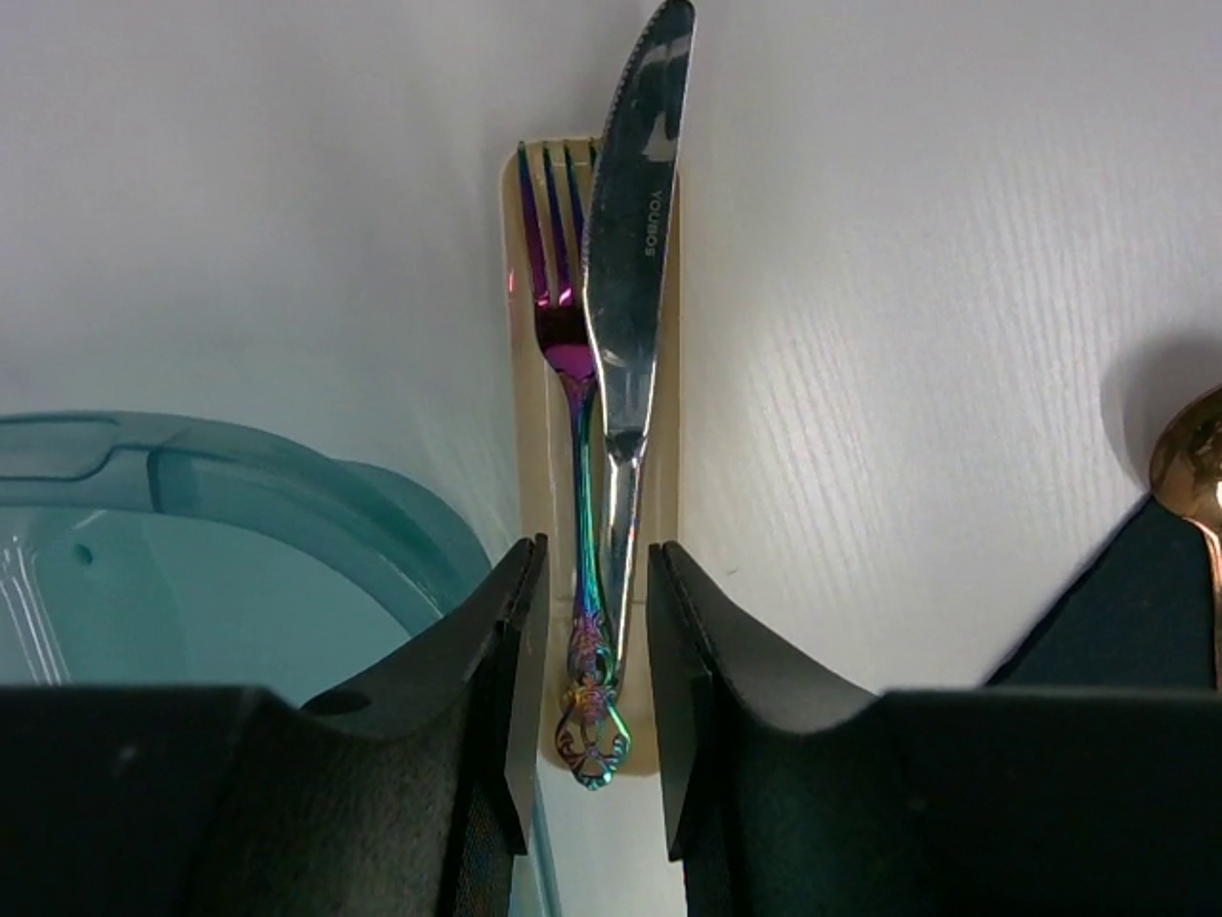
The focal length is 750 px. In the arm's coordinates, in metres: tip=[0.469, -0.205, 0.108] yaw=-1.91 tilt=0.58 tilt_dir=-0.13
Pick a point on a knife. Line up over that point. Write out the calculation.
Knife: pixel (634, 172)
Spot straight below the gripper: (630, 456)
Error right in the image ≈ 0.001 m
Error up in the image ≈ 0.075 m
Image right, in the arm's axes = (cos(yaw), sin(yaw)) = (cos(-1.91), sin(-1.91)) = (-0.333, -0.943)
Image up, in the arm's axes = (-sin(yaw), cos(yaw)) = (0.943, -0.333)
Move = error right × image right + error up × image up = 0.001 × (-0.333, -0.943) + 0.075 × (0.943, -0.333) = (0.070, -0.026) m
New position = tip + move = (0.469, -0.205) + (0.070, -0.026) = (0.539, -0.231) m
Length of the move = √(0.070² + (-0.026)²) = 0.075 m
Lined up before moving (within 0.02 m)? 0.075 ≥ 0.02, so no
